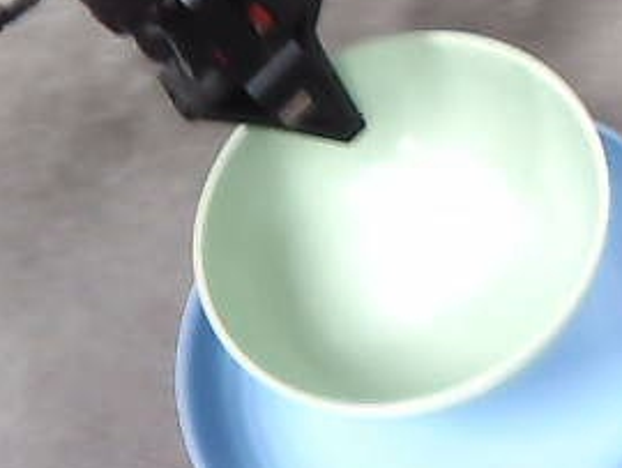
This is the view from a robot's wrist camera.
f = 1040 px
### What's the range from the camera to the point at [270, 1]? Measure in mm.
317mm

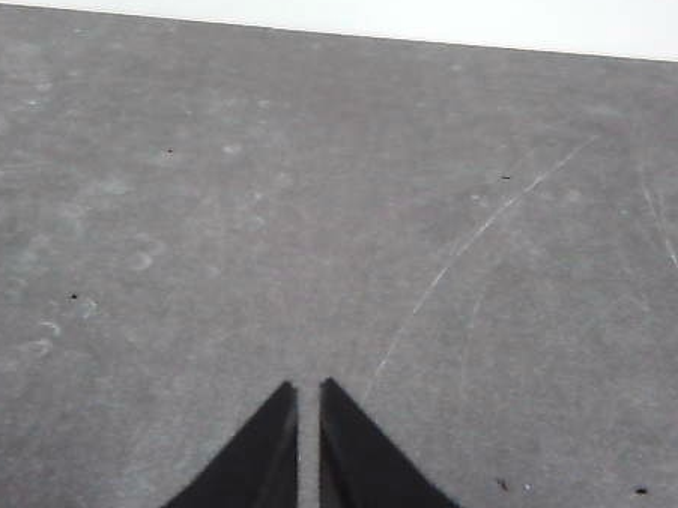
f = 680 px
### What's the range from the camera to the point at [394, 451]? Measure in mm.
95mm

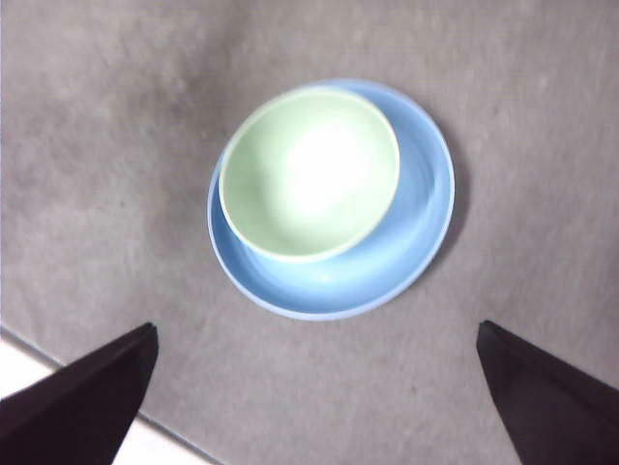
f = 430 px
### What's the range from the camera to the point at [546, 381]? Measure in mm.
89mm

